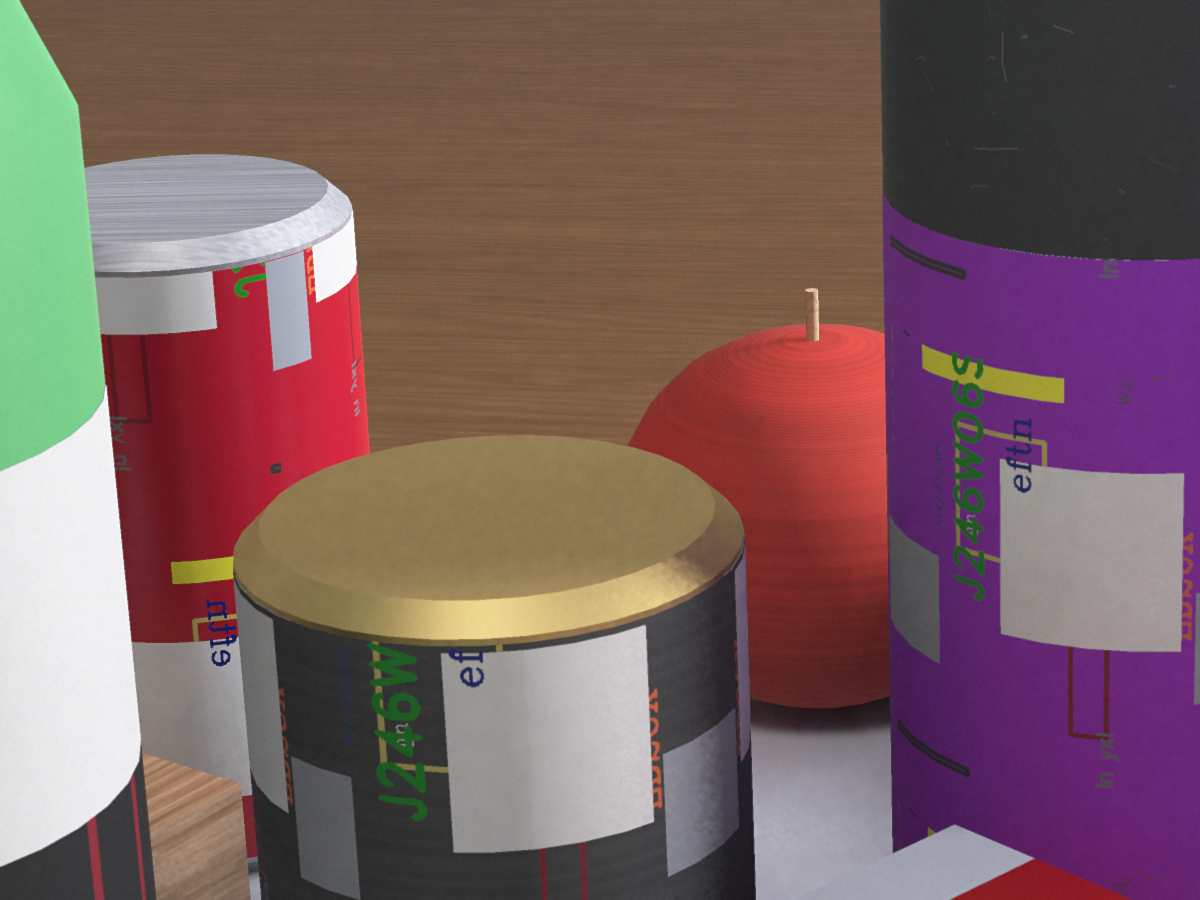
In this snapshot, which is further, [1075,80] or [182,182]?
[182,182]

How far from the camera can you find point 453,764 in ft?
1.536

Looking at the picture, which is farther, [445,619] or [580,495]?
[580,495]

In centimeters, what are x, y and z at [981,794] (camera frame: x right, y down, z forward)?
(5.6, 5.0, 50.1)

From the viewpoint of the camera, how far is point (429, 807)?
471 mm

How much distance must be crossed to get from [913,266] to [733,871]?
9.1 centimetres

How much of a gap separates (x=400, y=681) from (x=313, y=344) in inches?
5.97

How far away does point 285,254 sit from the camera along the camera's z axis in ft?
1.959

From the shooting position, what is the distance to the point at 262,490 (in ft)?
1.990

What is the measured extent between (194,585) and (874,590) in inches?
5.19

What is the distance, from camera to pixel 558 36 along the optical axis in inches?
156.97

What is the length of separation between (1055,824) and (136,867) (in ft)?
0.448

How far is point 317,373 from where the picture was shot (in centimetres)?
60.9

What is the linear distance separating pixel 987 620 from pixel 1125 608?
2.1 cm

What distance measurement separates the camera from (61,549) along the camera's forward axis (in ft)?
1.359

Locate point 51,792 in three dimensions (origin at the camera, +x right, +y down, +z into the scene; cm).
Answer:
(-6.7, 4.2, 41.9)

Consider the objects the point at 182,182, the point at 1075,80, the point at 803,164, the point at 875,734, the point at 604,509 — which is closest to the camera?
the point at 1075,80

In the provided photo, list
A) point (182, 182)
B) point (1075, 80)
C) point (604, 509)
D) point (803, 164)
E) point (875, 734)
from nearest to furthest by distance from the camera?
point (1075, 80), point (604, 509), point (182, 182), point (875, 734), point (803, 164)

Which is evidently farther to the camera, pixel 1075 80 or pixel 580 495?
pixel 580 495

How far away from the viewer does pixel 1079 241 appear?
0.463 meters

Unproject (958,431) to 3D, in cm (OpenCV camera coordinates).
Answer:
(5.1, -0.3, 48.4)

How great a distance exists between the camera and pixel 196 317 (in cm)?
59.2

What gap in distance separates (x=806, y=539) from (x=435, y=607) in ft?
0.640
